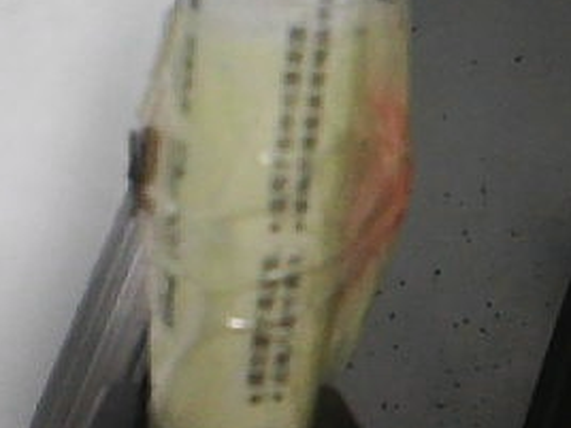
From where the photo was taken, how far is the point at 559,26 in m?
1.14

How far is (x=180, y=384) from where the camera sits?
0.10 m

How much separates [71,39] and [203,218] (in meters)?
0.16

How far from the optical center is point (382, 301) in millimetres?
1090

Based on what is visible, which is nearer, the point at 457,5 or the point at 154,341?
the point at 154,341

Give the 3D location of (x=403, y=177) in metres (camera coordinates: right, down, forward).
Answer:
(0.012, -0.004, 0.110)

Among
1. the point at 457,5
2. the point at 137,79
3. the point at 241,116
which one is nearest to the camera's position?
the point at 241,116

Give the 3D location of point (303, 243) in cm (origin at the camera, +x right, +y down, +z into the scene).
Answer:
(0.2, 0.3, 9.3)

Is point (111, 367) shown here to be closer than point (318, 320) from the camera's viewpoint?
No

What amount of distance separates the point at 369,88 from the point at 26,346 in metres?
0.17

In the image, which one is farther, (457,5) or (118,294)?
(457,5)

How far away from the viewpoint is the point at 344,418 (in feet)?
0.35

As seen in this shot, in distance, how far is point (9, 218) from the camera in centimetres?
24.0

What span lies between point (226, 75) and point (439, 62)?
1.08 m

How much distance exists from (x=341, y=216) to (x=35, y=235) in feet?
0.53

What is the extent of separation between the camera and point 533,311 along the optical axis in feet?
3.53

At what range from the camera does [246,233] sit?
0.300ft

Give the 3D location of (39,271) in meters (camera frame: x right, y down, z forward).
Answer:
(-0.058, 0.014, 0.247)

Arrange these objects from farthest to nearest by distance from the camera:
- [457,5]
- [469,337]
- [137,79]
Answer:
[457,5] > [469,337] > [137,79]

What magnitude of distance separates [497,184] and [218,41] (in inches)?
41.19

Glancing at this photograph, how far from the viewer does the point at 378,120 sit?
0.327ft

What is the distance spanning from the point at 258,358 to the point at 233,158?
19 mm

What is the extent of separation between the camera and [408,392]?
3.511 ft
